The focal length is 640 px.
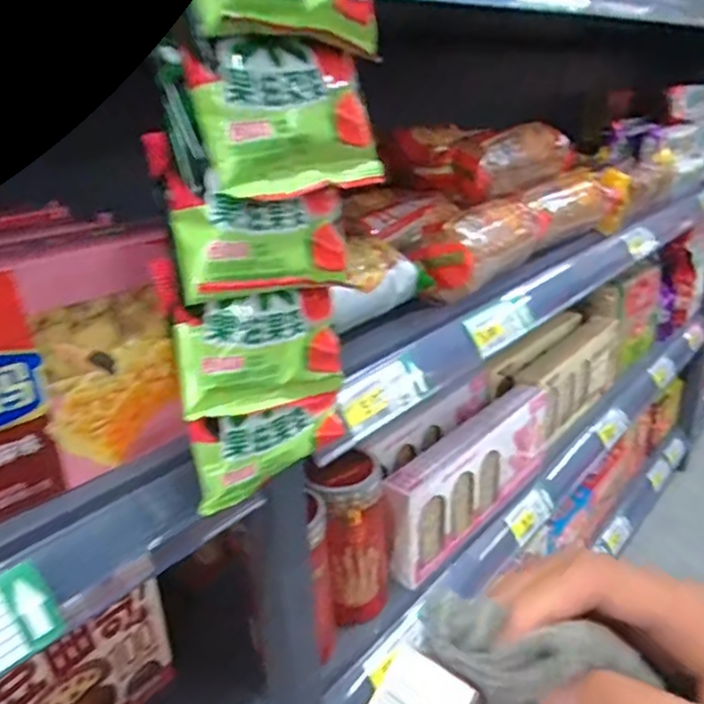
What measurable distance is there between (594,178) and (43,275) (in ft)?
2.371

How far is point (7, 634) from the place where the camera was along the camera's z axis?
0.282 metres

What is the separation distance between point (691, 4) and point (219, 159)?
998 millimetres

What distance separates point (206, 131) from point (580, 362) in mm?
754

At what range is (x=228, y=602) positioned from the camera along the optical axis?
0.572 metres

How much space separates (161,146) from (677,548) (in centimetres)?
130.7

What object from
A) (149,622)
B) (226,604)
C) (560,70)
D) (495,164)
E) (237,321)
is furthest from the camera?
(560,70)

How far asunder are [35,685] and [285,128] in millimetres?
413

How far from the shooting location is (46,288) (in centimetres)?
30.6

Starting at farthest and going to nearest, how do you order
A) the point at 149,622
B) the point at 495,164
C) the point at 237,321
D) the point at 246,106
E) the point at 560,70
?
1. the point at 560,70
2. the point at 495,164
3. the point at 149,622
4. the point at 237,321
5. the point at 246,106

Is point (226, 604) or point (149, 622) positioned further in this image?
point (226, 604)

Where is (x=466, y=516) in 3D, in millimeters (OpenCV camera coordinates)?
(124, 178, 687)

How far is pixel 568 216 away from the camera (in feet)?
2.393

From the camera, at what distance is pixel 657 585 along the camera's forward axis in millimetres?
214

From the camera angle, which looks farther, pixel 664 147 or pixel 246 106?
pixel 664 147

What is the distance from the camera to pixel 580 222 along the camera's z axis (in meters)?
0.762

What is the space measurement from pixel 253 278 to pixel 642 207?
850 millimetres

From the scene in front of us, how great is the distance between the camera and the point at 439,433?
768mm

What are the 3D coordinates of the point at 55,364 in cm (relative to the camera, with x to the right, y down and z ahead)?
(-14.7, 0.6, 31.6)

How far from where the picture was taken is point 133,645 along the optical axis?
50.2 cm

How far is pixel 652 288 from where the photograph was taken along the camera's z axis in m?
1.138

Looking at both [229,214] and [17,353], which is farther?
[17,353]

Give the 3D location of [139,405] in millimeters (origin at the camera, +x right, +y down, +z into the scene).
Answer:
(-118, 30, 352)
